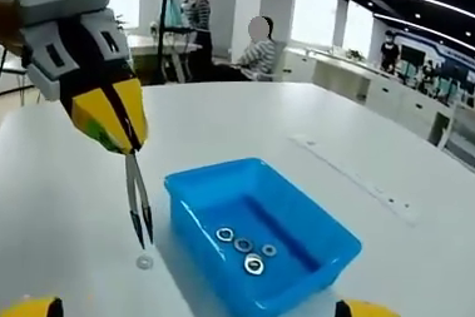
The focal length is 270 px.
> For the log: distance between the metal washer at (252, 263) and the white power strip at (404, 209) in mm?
About 293 millimeters
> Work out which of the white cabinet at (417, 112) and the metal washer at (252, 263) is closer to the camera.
The metal washer
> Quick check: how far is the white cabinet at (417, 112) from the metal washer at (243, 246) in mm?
About 2468 millimeters
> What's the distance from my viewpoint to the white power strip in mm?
About 333 millimeters
